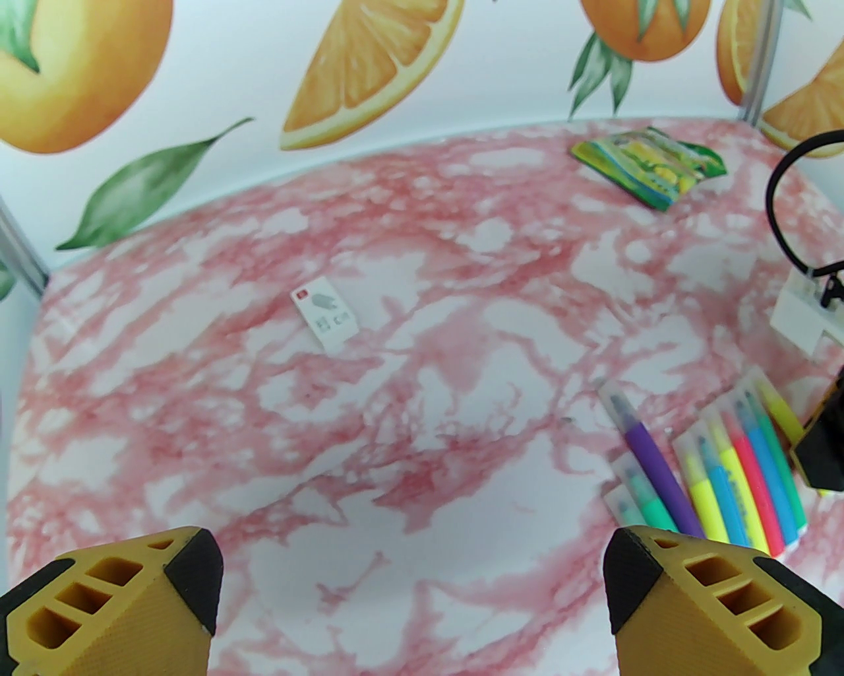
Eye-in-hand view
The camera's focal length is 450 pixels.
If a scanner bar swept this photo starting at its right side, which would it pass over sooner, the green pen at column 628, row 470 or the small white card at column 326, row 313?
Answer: the green pen
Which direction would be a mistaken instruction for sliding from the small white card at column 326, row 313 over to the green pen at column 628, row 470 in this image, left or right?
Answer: left
